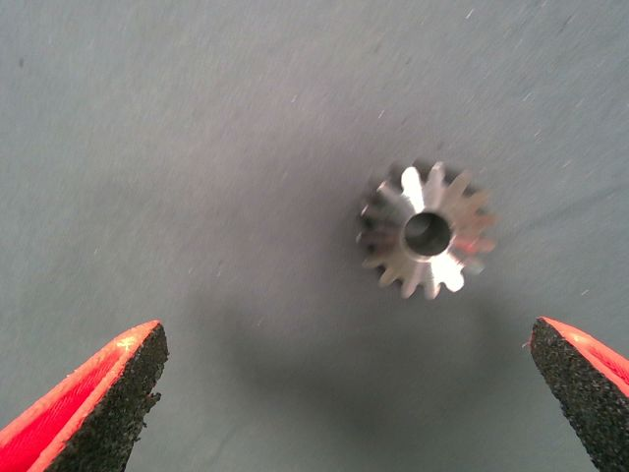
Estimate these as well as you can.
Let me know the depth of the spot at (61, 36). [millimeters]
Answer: 125 millimeters
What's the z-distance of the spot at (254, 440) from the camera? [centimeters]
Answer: 16.4 centimeters
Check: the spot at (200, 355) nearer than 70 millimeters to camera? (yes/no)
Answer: no
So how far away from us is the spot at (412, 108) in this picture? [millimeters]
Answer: 126 millimeters
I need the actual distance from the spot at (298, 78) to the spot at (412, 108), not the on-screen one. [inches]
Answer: 1.5 inches
